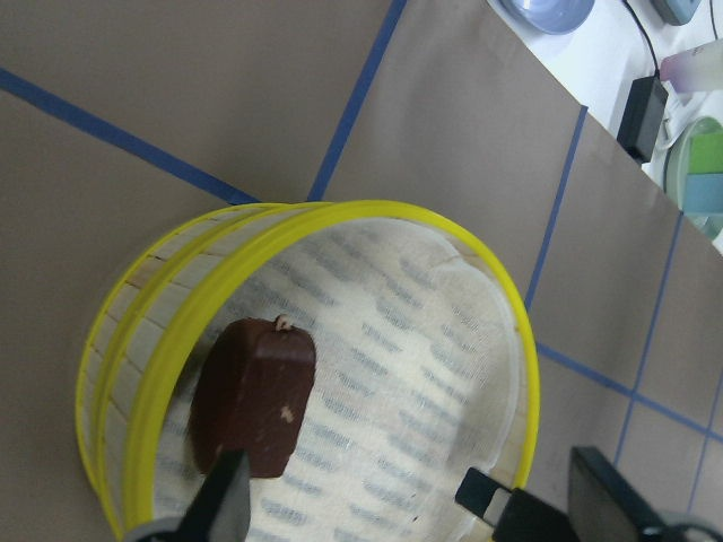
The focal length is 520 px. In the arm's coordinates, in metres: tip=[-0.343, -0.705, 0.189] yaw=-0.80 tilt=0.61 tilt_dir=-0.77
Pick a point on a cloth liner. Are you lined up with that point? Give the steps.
Cloth liner: at (418, 339)
Spot straight below the gripper: (297, 399)
Gap right in the image ~ 0.089 m
Gap up in the image ~ 0.008 m
Image right, in the arm's axes = (cos(yaw), sin(yaw)) = (cos(-0.80), sin(-0.80)) = (0.697, -0.717)
Image up, in the arm's axes = (-sin(yaw), cos(yaw)) = (0.717, 0.697)
Move = gap right * image right + gap up * image up = 0.089 * (0.697, -0.717) + 0.008 * (0.717, 0.697) = (0.068, -0.058) m
Goal = tip + move = (-0.343, -0.705) + (0.068, -0.058) = (-0.275, -0.763) m
Distance to move = sqrt(0.068**2 + (-0.058)**2) = 0.089 m
Lined up (within 0.02 m)? 0.089 >= 0.02, so no
